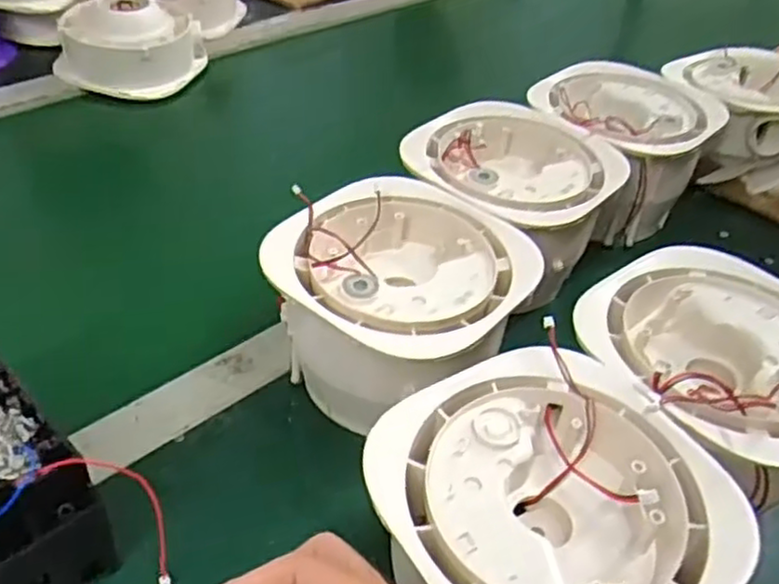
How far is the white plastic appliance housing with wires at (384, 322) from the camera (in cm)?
43.7
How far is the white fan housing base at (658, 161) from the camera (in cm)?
62.2
